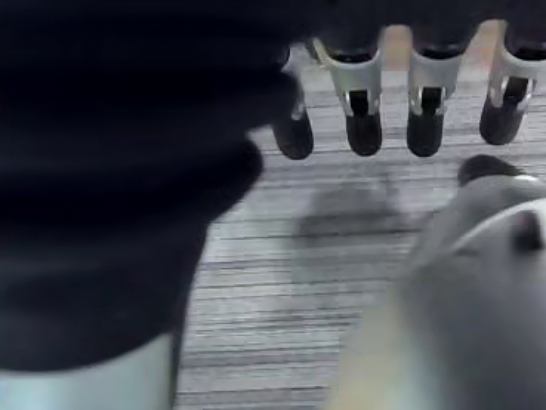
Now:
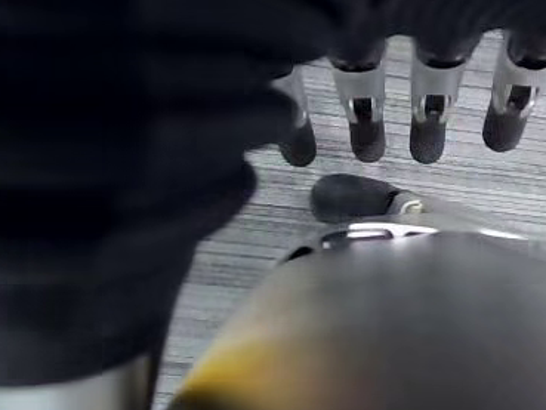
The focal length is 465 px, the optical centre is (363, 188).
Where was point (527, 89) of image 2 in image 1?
on the gripper
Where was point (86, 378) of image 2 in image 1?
on the gripper
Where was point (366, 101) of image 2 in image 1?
on the gripper
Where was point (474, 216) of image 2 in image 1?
hidden
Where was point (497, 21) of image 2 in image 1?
on the gripper
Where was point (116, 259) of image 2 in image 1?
on the gripper
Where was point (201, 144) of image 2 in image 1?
on the gripper
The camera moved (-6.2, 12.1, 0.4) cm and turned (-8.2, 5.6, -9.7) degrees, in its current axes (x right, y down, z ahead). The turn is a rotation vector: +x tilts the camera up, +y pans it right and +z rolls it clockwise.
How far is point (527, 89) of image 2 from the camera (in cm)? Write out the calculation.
Same point in image 1: it moves with the camera, so can't triangulate
Depth: about 15.2 cm
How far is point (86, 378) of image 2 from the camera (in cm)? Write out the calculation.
Same point in image 1: it moves with the camera, so can't triangulate
Depth: about 6.5 cm
